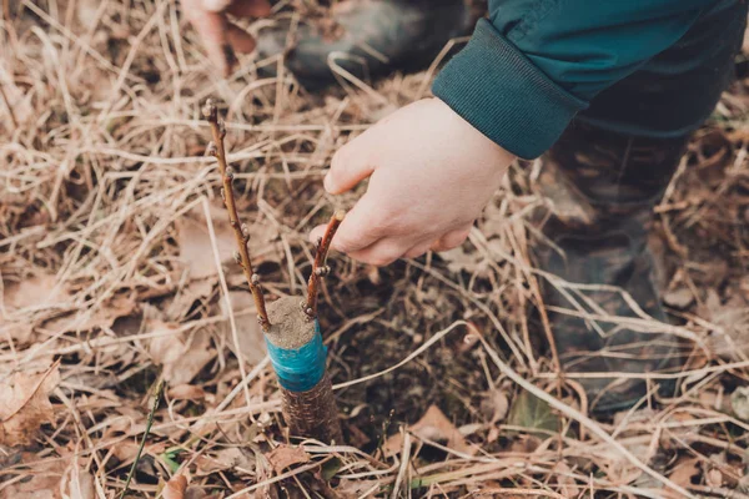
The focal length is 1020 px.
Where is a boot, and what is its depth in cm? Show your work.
Location: (607, 255)
Opposite edges: (602, 130), (612, 409)
Span in the image = √((612 - 602)² + (409 - 130)²) = 279 px
Actual span ≈ 24.2 cm
Distance = focal length × actual span / span in the image = 1020 × 24.2 / 279 = 88.5 cm
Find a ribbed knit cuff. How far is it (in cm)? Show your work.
Location: (506, 95)
Opposite edges: (455, 56), (558, 135)
Span in the image = √((558 - 455)² + (135 - 56)²) = 130 px
Actual span ≈ 7.9 cm
Distance = focal length × actual span / span in the image = 1020 × 7.9 / 130 = 62.0 cm
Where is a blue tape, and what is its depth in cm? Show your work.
Location: (300, 363)
Opposite edges: (279, 377), (326, 347)
Span in the image = √((326 - 279)² + (377 - 347)²) = 56 px
Actual span ≈ 3.4 cm
Distance = focal length × actual span / span in the image = 1020 × 3.4 / 56 = 61.9 cm
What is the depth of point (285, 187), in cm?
88.8
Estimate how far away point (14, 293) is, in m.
0.81
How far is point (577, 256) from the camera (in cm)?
90.8
